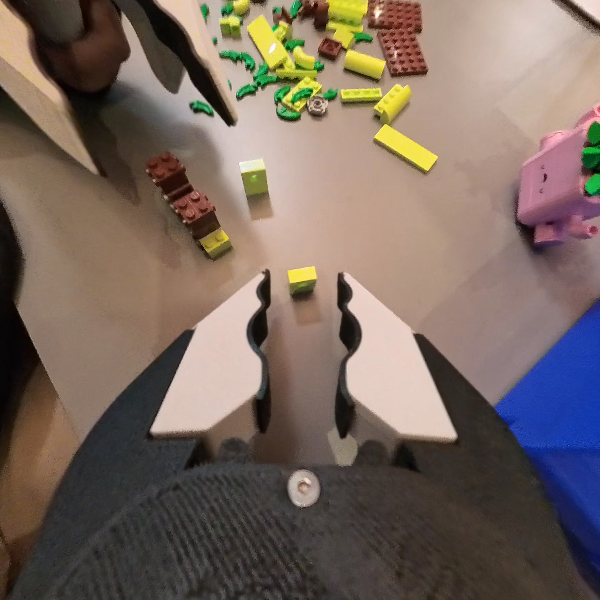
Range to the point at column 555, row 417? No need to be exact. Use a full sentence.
From the viewpoint of this photo, the point at column 555, row 417 is 5in away.
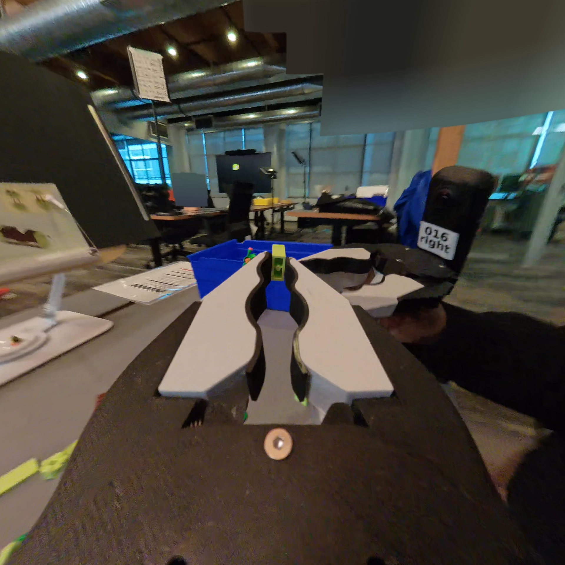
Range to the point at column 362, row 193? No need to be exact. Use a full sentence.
From the viewpoint of this photo, the point at column 362, row 193 is 99in away.
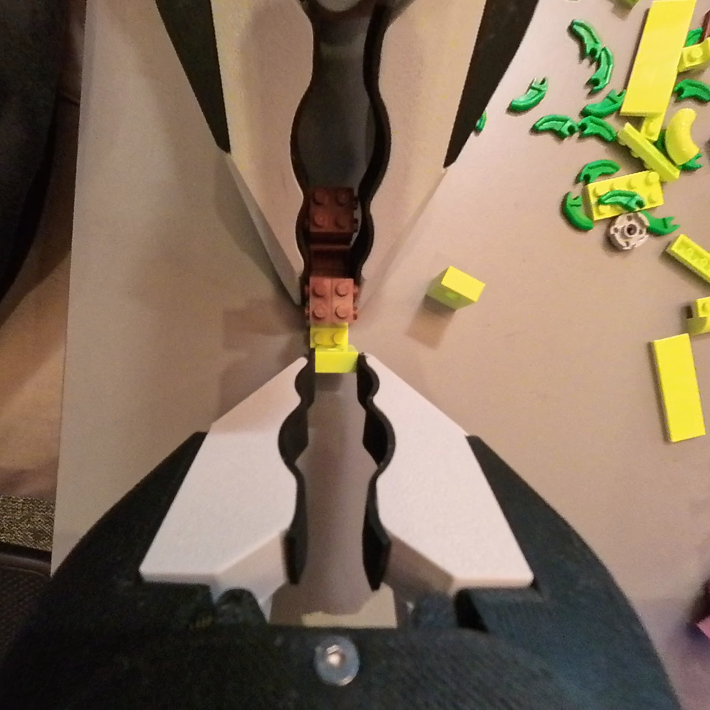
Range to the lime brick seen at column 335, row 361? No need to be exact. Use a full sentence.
From the viewpoint of this photo, the lime brick seen at column 335, row 361 is 6in away.
